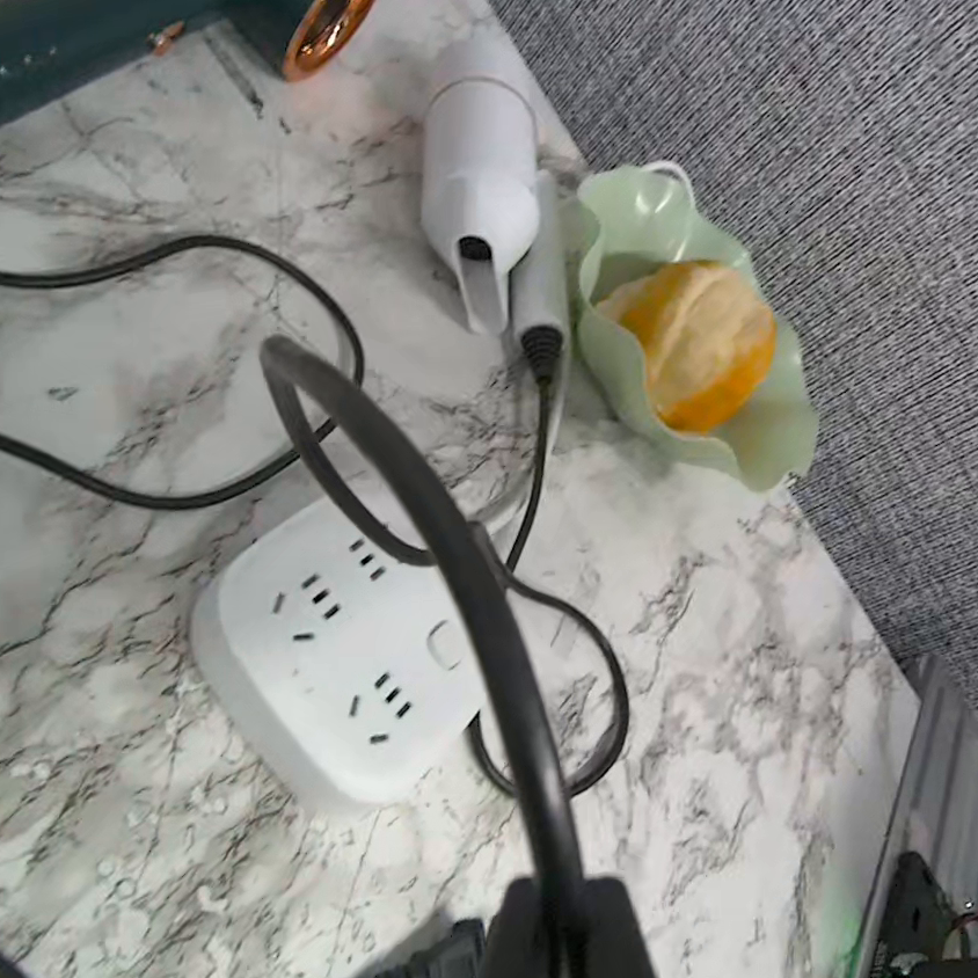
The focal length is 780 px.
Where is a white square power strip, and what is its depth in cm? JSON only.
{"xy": [333, 651], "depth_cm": 26.3}
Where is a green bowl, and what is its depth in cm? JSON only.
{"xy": [642, 226], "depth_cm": 54.4}
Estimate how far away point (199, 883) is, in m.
0.236
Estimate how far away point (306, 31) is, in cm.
39.2
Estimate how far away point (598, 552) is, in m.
0.422
